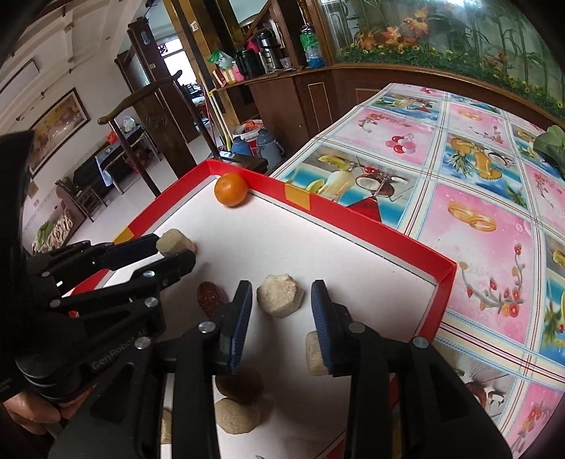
Which has the larger depth value, the spot at pixel [422, 150] or the spot at pixel [254, 154]?
=> The spot at pixel [254, 154].
From the camera, how far is the spot at pixel [259, 123]? No need to be exact.
=> About 1.59m.
Depth to the spot at pixel [164, 356], please. No need to be exact.
=> About 0.06m.
The spot at pixel [215, 130] and the spot at pixel [329, 255]: which one is nearer to the camera?
=> The spot at pixel [329, 255].
